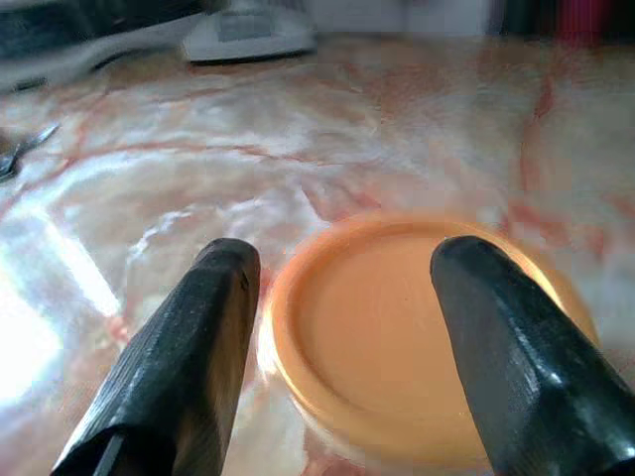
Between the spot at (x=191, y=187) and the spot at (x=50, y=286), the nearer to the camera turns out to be the spot at (x=50, y=286).
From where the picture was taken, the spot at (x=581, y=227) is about 11 in away.
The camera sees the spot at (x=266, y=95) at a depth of 21 in.
